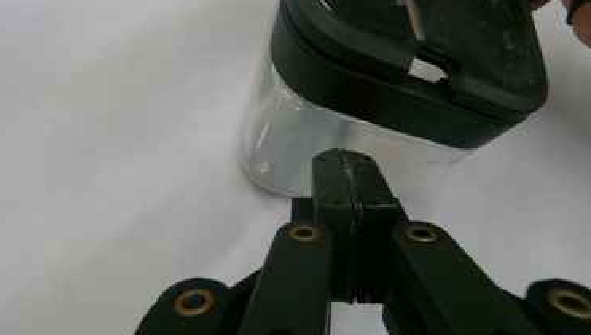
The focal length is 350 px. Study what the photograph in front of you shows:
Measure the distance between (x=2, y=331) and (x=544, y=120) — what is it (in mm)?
287

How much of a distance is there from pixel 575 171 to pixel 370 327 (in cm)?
17.3

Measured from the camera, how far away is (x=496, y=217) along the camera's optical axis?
0.178 meters

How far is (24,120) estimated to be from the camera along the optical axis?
13.5cm

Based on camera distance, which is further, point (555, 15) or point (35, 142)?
point (555, 15)

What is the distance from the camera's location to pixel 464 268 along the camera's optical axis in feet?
0.196

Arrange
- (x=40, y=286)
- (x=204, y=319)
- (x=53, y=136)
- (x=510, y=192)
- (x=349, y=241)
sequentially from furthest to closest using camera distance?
(x=510, y=192), (x=53, y=136), (x=40, y=286), (x=349, y=241), (x=204, y=319)

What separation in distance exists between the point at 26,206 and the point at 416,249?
0.430ft

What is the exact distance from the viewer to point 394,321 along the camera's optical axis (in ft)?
0.242

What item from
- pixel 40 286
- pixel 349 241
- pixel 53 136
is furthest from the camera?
pixel 53 136

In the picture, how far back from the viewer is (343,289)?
0.080m

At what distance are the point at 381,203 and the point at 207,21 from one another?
0.484 feet

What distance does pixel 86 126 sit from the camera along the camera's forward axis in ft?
0.461

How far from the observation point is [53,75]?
0.478 feet

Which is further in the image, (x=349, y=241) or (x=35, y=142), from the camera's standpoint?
(x=35, y=142)

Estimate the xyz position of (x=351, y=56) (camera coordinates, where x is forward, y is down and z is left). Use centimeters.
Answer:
(7.7, -2.5, -1.3)

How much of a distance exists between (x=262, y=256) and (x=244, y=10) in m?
0.133

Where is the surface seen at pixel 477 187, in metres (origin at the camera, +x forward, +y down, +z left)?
(0.183, 0.011, -0.098)

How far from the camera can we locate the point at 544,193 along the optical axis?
7.64 inches

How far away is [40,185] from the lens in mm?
127

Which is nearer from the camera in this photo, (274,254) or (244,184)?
(274,254)

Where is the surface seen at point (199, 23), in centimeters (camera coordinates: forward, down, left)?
(17.9, -7.3, 4.9)
